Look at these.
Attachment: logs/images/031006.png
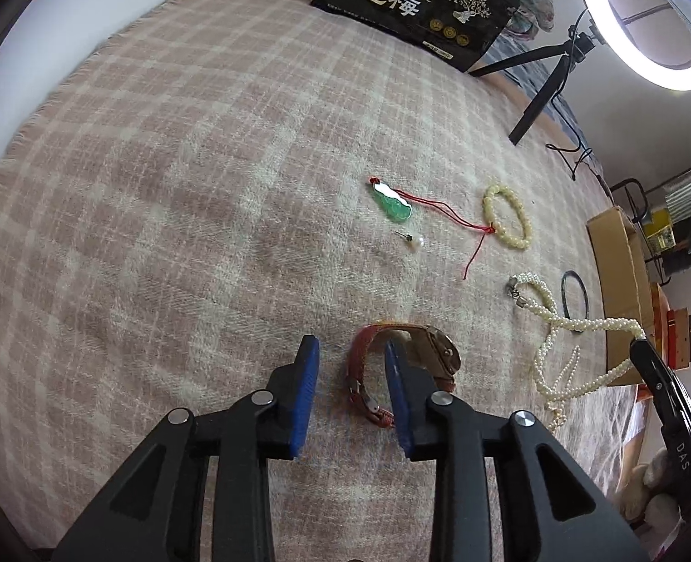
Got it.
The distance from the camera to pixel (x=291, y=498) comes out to 11.1 centimeters.
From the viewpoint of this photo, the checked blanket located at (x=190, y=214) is 12.5 centimeters away.
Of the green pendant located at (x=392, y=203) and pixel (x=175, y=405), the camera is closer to pixel (x=175, y=405).
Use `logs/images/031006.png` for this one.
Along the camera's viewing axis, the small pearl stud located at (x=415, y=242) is 16.9 centimeters out.
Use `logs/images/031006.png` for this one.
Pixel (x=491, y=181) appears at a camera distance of 22.0 centimeters.
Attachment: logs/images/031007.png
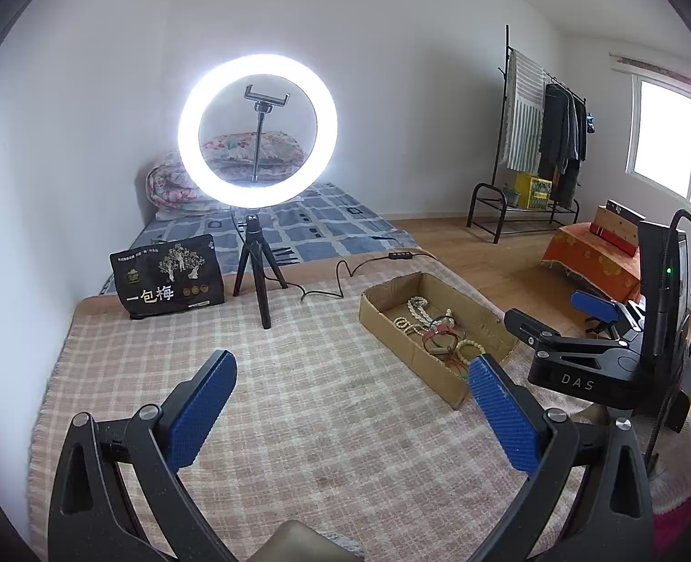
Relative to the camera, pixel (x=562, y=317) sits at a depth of 107.0 centimeters.
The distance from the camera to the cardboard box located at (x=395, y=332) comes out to 42.9 centimeters.
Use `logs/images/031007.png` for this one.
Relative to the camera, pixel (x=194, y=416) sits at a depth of 7.1 centimeters.
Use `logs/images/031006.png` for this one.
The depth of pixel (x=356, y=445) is 12.9 centimeters.
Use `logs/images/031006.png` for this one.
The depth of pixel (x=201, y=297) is 12.0 centimeters.
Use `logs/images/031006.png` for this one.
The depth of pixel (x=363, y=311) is 14.7 centimeters.
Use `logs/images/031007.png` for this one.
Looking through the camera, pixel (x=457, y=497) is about 24.1 centimeters away.
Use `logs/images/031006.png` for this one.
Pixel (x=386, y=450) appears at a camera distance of 13.3 centimeters.
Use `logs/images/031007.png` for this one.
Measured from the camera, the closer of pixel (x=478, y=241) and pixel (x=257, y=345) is pixel (x=257, y=345).
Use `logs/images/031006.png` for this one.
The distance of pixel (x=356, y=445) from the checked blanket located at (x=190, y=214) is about 14.8 centimeters.
